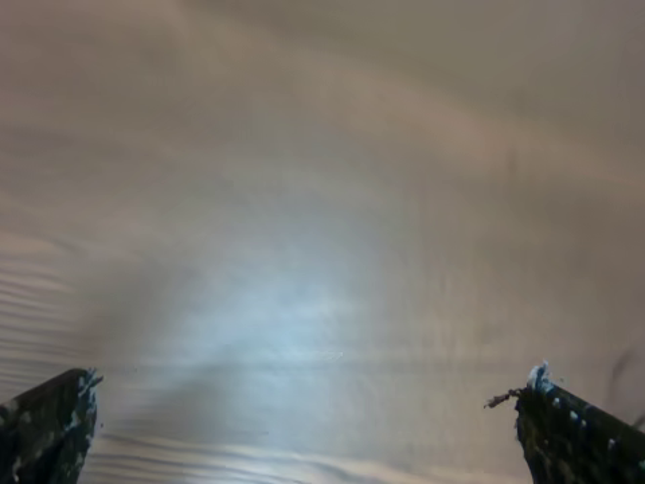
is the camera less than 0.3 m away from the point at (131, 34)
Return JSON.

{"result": false}

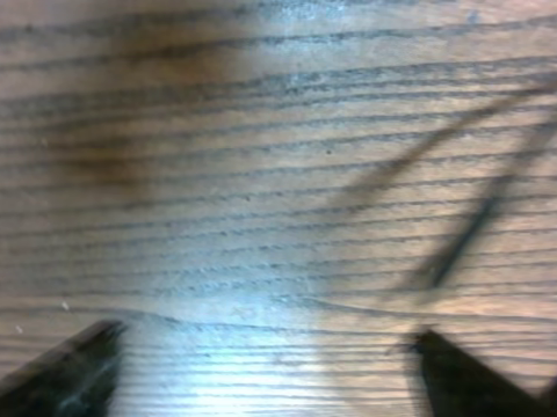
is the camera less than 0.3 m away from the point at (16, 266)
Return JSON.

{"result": true}

